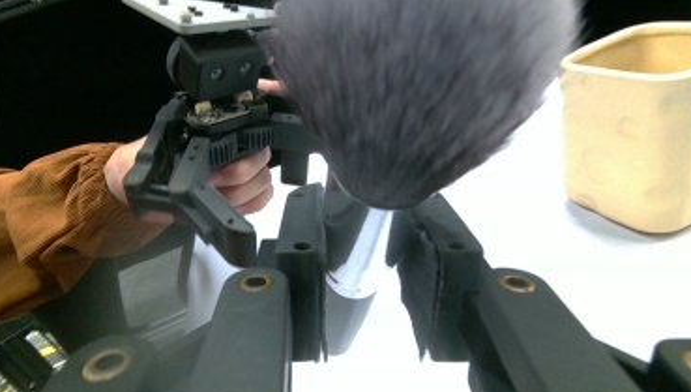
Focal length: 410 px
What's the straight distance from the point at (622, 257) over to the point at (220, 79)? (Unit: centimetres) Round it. Approximately 27 cm.
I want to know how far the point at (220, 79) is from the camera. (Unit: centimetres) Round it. Approximately 23 cm.
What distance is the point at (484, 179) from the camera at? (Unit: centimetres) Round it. Approximately 38 cm.
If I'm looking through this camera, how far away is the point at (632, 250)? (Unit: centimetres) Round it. Approximately 26 cm.
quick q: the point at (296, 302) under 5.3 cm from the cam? No.
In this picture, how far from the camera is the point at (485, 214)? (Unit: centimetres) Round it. Approximately 33 cm.
